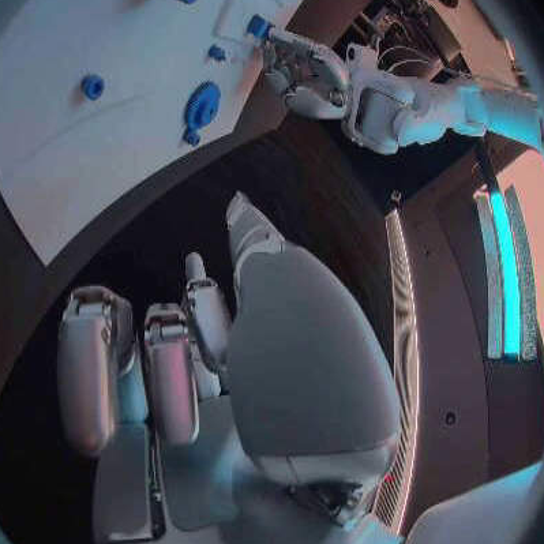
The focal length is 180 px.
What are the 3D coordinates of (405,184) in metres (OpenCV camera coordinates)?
(1.978, -1.034, 2.229)

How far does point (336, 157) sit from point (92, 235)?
7.659 ft

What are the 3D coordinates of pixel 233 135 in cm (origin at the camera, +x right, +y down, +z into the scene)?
(-9.0, -28.1, 41.6)

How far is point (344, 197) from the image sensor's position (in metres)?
1.674

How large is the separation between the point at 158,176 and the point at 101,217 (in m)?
0.115

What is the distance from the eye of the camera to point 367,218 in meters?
1.918

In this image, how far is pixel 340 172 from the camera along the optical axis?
1.877 meters

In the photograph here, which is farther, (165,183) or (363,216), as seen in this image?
(363,216)

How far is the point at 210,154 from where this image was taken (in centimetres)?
38.0

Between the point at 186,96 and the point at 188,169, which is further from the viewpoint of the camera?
the point at 188,169

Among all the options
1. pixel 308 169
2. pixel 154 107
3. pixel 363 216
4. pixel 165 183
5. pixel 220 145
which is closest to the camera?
pixel 154 107

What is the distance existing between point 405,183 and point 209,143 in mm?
2938

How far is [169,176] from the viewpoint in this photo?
0.947 ft

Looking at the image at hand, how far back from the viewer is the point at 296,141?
1.475 metres

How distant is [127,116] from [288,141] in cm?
147.6

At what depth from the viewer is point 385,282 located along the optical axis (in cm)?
168.8

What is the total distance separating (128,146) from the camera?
14.6 centimetres
